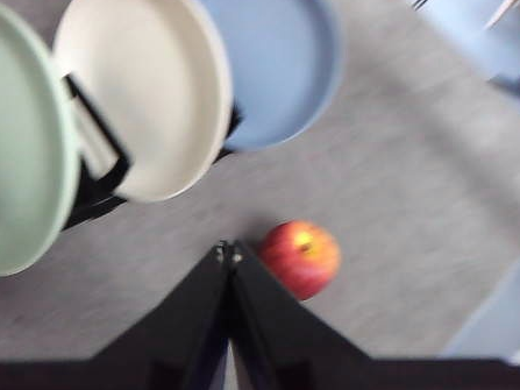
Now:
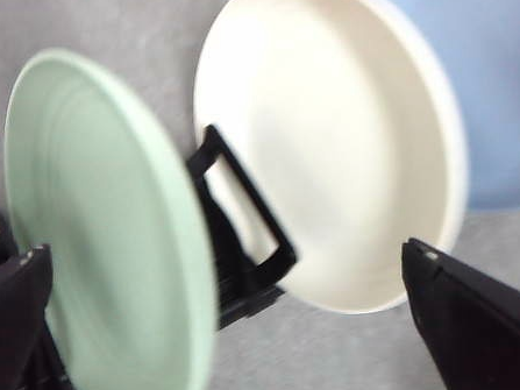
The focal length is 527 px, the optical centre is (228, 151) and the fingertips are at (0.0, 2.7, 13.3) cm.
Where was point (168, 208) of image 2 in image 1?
[51, 88]
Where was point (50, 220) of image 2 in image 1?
out of view
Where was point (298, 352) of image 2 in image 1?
[129, 242]
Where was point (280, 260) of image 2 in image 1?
[120, 166]
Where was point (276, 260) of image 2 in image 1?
[116, 168]
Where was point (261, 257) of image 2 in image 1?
[103, 173]
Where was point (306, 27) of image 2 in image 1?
[138, 8]
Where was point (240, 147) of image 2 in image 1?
[90, 93]
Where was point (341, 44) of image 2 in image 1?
[161, 20]
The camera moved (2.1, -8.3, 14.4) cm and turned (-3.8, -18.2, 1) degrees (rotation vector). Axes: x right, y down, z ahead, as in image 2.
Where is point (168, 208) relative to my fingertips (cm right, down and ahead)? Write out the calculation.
Same point in image 1: (51, 88)
Lens distortion: small
With the camera's turn undone = (51, 88) rotated by (3.8, 18.2, -1) degrees = (223, 58)
Shift in y = 58 - 208 = -150 px
Pixels from centre = 58 - 151 = -93 px
Depth = (focal length × move down - pixels from centre × move ahead) / shift = (527 × (-8.3) - (-93) × 14.4) / (-150) = (-4374.1 - (-1339.2)) / (-150) = -3034.9 / (-150) = 20.2 cm
Right of the camera = (x - centre x) × depth / focal length = (168 - 228) × 20.2 / 527 = -2.3 cm
Down from the camera = (y - centre y) × depth / focal length = (208 - 151) × 20.2 / 527 = 2.2 cm
From the fingertips = (right, down, depth) - fingertips = (-2.3, 2.2, 20.2) - (0.0, 2.7, 13.3) = (-2.3, -0.5, 6.9) cm
If I closed now, would that point be between the fingertips? no
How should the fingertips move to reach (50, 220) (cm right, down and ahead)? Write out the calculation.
Same point in image 1: out of view, so can't triangulate
Depth by eye ≈ 32.7 cm
Right of the camera = (x - centre x) × depth / focal length = (50 - 228) × 32.7 / 527 = -11.0 cm
Down from the camera = (y - centre y) × depth / focal length = (220 - 151) × 32.7 / 527 = 4.3 cm
From the fingertips = (right, down, depth) - fingertips = (-11.0, 4.3, 32.7) - (0.0, 2.7, 13.3) = (-11.0, 1.6, 19.4) cm
If I closed now, would that point be between the fingertips? no
